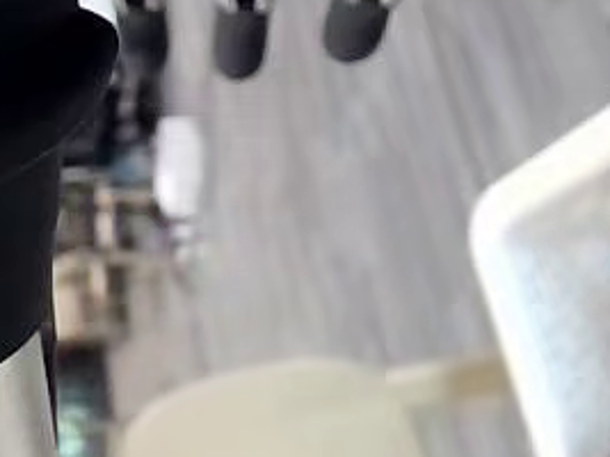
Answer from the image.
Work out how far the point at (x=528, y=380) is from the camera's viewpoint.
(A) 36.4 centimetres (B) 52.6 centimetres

A

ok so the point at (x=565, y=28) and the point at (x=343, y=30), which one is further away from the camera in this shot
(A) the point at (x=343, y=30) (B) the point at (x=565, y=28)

B

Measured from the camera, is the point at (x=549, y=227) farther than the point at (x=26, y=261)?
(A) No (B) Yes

B

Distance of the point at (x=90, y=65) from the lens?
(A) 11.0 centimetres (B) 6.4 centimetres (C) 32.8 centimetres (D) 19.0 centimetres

B

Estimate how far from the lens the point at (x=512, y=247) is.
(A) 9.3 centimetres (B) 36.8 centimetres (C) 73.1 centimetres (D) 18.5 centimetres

B

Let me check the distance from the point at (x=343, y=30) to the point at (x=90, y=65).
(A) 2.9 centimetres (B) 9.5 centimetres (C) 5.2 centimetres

B

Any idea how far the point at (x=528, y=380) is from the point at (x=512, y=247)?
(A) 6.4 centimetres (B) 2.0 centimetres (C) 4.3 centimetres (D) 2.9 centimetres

A

